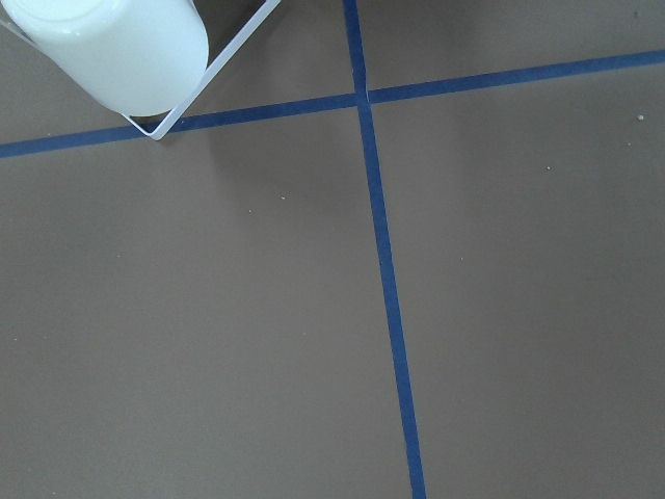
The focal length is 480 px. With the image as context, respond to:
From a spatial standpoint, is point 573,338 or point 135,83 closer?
point 135,83

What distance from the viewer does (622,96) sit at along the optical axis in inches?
13.70

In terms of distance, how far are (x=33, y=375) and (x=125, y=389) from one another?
0.223 feet

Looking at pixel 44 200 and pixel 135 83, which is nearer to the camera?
pixel 135 83

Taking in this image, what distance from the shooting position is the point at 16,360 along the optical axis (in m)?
0.35

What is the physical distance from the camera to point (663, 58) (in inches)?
13.67

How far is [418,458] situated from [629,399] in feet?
0.52

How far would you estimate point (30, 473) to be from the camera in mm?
352

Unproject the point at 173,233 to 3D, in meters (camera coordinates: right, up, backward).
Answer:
(-0.116, 0.014, -0.351)

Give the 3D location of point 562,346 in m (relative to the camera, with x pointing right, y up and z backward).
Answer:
(0.166, -0.068, -0.349)

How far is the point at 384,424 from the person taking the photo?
35.0cm

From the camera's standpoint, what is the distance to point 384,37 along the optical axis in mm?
349

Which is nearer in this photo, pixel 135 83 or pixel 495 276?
pixel 135 83

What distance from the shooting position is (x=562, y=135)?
0.35 metres

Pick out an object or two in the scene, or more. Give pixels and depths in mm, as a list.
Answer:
- white cup (115, 48): 206 mm

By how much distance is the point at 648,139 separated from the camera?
1.141ft

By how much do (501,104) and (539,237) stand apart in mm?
100

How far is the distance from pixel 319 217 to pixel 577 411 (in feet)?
0.77
